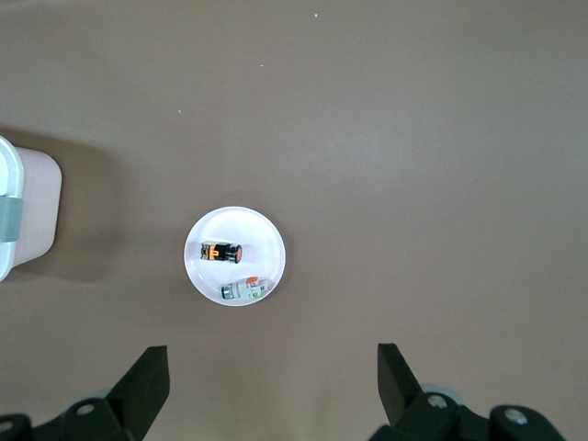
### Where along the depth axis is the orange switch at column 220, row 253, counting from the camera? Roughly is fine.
Around 62 centimeters.

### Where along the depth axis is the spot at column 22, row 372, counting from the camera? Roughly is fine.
Around 68 centimeters.

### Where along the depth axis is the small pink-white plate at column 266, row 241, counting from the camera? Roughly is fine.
Around 65 centimeters.

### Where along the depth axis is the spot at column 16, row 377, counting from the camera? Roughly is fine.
Around 68 centimeters.

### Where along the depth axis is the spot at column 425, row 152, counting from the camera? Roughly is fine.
Around 64 centimeters.

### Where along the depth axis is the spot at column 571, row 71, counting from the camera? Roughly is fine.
Around 63 centimeters.

